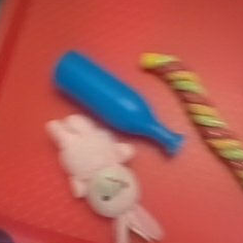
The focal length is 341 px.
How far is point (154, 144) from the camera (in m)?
0.263
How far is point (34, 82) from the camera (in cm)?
27.2
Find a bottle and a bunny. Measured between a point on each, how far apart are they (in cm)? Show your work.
Bottle: at (111, 99), depth ≈ 24.0 cm
Bunny: at (105, 179), depth ≈ 22.5 cm
Difference across the image ≈ 5.5 cm
Depth difference = 24.0 - 22.5 = 1.5 cm
Straight-line distance = √(difference across the image² + depth difference²) = √(5.5² + 1.5²) = 5.7 cm
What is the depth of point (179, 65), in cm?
26.2
